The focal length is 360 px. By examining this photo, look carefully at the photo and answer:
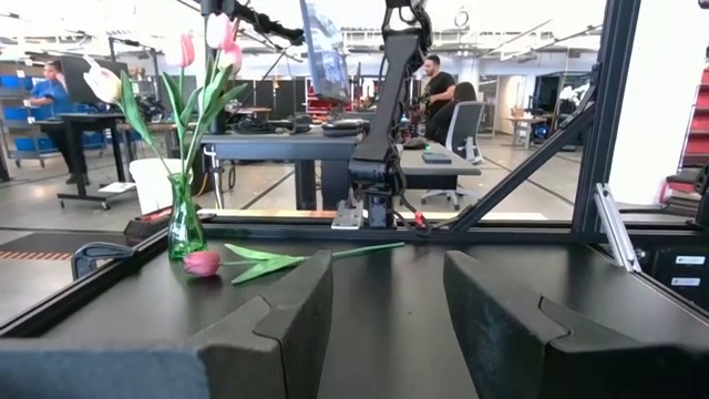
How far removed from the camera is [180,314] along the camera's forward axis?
1.330 feet

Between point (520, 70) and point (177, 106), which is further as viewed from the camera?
point (520, 70)

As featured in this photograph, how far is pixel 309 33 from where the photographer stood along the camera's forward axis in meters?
0.92

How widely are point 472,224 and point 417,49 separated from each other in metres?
0.33

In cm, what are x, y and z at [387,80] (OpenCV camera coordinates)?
(5.3, -21.9, 64.3)

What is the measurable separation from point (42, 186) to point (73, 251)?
255.5 centimetres

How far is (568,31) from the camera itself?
4.23 m

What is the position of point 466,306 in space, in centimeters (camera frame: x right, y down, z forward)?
(2.6, 2.5, 8.7)

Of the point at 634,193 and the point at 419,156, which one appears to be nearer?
the point at 419,156

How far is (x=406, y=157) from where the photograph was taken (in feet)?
3.81

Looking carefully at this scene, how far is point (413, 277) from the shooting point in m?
0.49

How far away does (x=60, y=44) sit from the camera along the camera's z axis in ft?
14.84

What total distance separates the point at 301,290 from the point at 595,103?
652 millimetres

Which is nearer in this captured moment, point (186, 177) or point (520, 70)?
point (186, 177)

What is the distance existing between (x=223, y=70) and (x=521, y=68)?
4.75 meters

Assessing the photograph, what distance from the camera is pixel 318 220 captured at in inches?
26.75

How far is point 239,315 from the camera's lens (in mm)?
68
